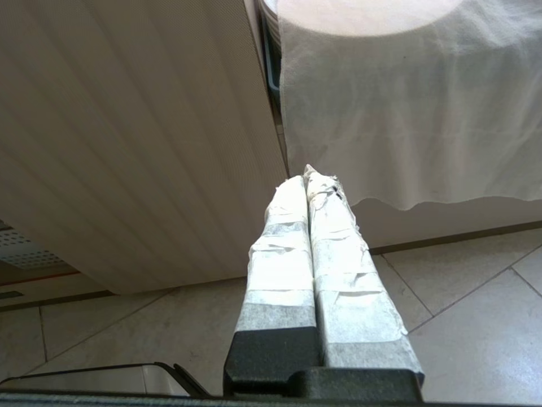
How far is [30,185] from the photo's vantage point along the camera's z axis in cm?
45.0

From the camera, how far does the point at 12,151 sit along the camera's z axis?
0.397 metres

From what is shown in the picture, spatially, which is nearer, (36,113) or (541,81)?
(36,113)

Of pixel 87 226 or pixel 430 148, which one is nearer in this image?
pixel 430 148

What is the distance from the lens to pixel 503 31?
1.182 ft

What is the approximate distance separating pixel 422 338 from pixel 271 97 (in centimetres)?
49.9

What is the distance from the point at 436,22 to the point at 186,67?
0.249 metres

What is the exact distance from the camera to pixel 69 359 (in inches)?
29.06

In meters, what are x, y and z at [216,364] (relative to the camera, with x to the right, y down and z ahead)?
(-0.103, 0.302, 0.675)

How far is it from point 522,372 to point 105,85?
0.713 m

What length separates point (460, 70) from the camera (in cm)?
36.7

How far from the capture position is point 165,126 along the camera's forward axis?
383mm

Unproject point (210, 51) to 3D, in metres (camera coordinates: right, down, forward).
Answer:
(-0.053, -0.132, 0.313)

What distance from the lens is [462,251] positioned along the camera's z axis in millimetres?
693

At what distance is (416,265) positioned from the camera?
0.696 metres

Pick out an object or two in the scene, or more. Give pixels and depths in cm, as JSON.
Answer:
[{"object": "floor", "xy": [478, 316], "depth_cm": 62.2}]

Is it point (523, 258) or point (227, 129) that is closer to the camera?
point (227, 129)

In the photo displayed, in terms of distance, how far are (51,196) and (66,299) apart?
0.442m
